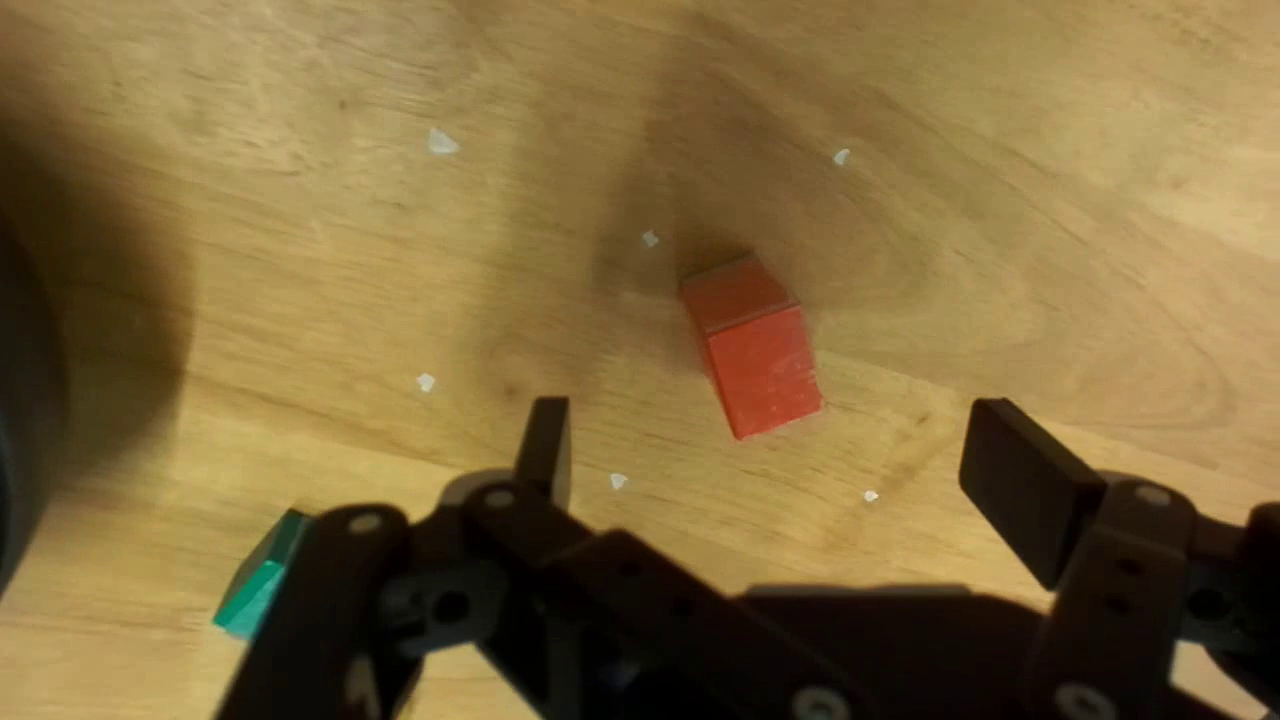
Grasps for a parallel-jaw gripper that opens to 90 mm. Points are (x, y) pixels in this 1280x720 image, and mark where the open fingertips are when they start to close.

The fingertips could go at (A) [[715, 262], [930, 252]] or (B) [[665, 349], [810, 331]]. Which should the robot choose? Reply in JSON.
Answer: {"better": "B", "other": "finger_hits_object"}

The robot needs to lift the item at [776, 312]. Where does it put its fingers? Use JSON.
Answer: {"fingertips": [[660, 353], [815, 301]]}

